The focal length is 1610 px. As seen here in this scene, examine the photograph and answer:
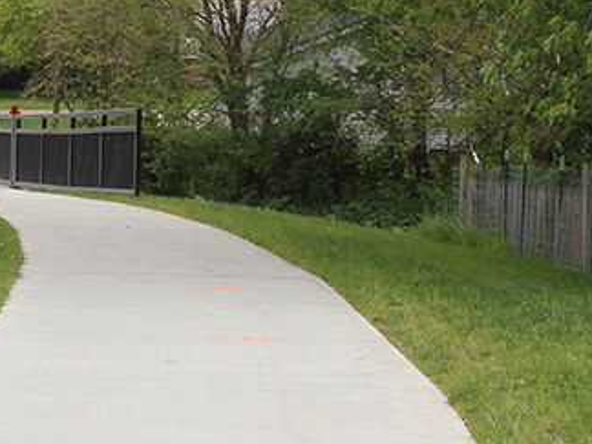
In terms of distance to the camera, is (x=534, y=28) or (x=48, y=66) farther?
(x=48, y=66)

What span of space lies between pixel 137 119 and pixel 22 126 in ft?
30.1

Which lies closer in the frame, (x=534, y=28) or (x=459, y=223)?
(x=534, y=28)

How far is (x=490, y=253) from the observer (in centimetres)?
2290

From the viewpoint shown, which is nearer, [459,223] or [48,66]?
[459,223]

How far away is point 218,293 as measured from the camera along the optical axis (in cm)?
1510

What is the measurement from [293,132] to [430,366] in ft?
84.6

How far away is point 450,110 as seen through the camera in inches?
1187

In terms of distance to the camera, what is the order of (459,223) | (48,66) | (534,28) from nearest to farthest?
(534,28) → (459,223) → (48,66)

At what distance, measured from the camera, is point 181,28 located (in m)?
35.8

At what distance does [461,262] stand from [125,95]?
65.7 ft

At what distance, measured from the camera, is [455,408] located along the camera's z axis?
9508mm

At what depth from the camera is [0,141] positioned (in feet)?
127

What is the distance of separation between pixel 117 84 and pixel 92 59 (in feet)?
4.77

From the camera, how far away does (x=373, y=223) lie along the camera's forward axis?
35.5m

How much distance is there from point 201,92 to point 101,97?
7421 millimetres

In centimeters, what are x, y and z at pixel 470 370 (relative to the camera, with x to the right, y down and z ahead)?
(114, 97, 1072)

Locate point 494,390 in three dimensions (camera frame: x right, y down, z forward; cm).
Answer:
(118, 101, 984)

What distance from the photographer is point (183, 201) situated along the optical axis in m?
31.9

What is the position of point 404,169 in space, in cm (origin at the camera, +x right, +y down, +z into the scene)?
(243, -120, 3668)

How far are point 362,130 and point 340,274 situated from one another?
66.9 ft

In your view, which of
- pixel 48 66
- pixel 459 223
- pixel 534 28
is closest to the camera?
pixel 534 28
